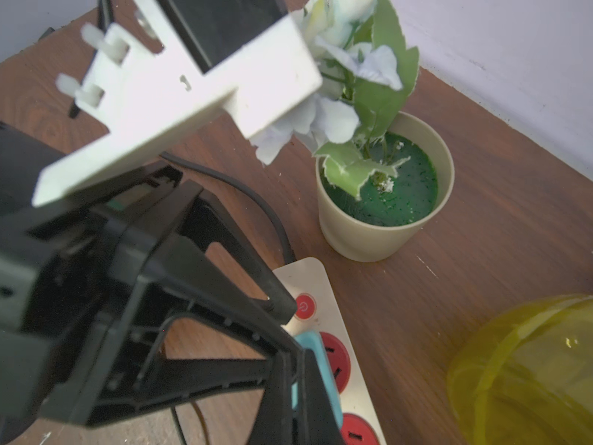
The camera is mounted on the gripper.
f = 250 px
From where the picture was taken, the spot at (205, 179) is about 10.1 in away.
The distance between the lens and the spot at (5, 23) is 13.9 in.
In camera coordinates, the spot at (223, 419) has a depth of 7.0 in.
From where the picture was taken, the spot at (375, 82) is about 4.5 in away.
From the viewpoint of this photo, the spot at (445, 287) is 8.1 in away.
